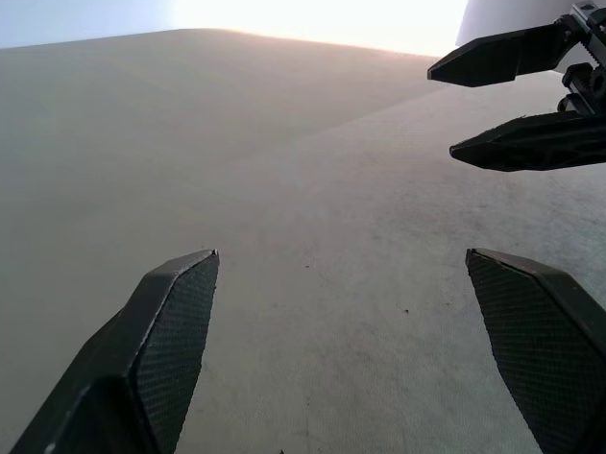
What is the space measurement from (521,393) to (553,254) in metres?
0.18

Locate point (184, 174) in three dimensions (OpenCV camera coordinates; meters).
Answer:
(-0.080, -0.036, 0.255)

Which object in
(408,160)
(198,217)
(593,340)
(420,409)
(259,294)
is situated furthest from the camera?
(408,160)

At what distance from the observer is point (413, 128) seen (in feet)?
1.17

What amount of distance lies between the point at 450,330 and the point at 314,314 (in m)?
0.06

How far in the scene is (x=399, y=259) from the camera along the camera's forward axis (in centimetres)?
20.9

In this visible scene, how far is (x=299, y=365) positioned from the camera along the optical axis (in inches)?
6.05

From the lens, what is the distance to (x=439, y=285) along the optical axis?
0.642ft

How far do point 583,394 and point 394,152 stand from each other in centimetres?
26.6

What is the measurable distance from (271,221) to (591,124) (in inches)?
6.45

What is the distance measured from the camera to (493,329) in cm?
9.2

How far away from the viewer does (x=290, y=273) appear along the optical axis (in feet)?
0.64

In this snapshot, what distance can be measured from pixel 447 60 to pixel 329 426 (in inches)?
8.13

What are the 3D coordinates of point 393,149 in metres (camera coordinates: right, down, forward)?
(0.075, -0.065, 0.316)

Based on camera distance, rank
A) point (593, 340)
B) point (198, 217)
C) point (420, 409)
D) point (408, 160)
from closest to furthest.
point (593, 340), point (420, 409), point (198, 217), point (408, 160)

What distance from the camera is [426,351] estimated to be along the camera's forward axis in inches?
6.46

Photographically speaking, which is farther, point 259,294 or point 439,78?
point 439,78

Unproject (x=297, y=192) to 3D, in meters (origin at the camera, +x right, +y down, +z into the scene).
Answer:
(-0.004, -0.023, 0.251)

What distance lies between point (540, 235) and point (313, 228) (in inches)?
5.70

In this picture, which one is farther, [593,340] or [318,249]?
[318,249]

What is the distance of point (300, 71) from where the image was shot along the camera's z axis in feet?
1.57

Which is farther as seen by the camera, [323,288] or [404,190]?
[404,190]

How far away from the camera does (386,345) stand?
0.543ft
